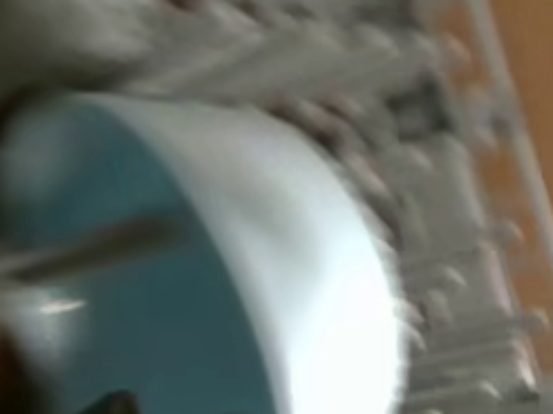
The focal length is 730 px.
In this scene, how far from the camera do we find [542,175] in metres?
0.54

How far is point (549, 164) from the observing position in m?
0.53

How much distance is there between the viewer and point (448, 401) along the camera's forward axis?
443 millimetres

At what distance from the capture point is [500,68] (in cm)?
44.6

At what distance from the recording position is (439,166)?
0.46 meters

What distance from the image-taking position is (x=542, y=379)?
0.46 m

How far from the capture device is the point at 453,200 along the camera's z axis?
0.46 metres

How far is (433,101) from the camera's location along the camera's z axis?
459 mm
